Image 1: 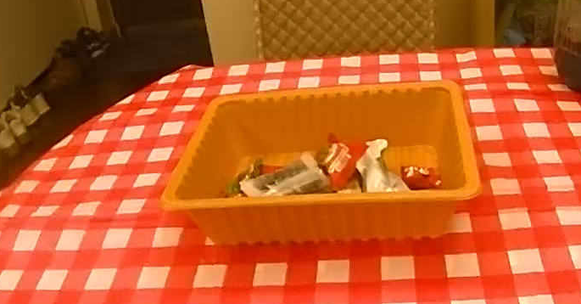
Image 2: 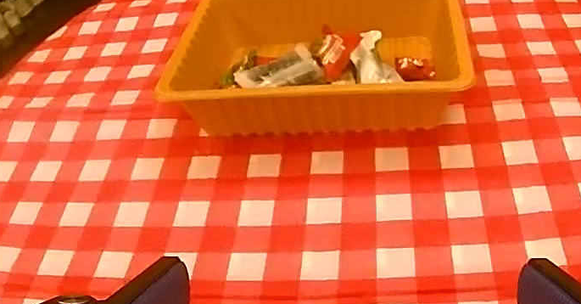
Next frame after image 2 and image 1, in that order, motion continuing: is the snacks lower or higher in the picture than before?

Lower.

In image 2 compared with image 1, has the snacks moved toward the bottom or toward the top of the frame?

Toward the top.

